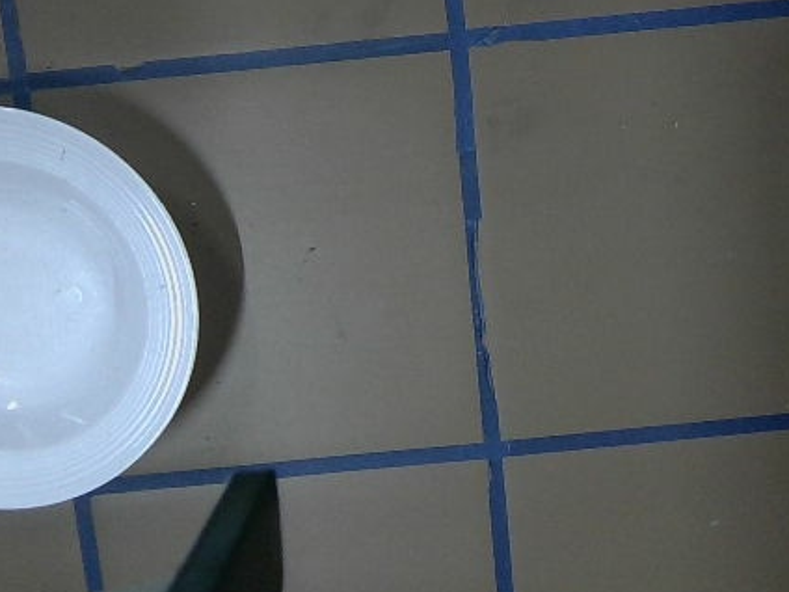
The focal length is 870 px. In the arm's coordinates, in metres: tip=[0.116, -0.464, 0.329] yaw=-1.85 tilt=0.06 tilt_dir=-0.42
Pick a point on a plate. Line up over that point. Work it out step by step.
Plate: pixel (36, 321)
Where the gripper would land: (491, 244)
Error right in the image ~ -0.260 m
Error up in the image ~ -0.038 m
Image right, in the arm's axes = (cos(yaw), sin(yaw)) = (cos(-1.85), sin(-1.85)) = (-0.276, -0.961)
Image up, in the arm's axes = (-sin(yaw), cos(yaw)) = (0.961, -0.276)
Move = error right * image right + error up * image up = -0.260 * (-0.276, -0.961) + (-0.038) * (0.961, -0.276) = (0.035, 0.260) m
New position = tip + move = (0.116, -0.464) + (0.035, 0.260) = (0.151, -0.204) m
Distance to move = sqrt(0.035**2 + 0.260**2) = 0.262 m
Lined up before the move (within 0.02 m)? 0.262 >= 0.02, so no
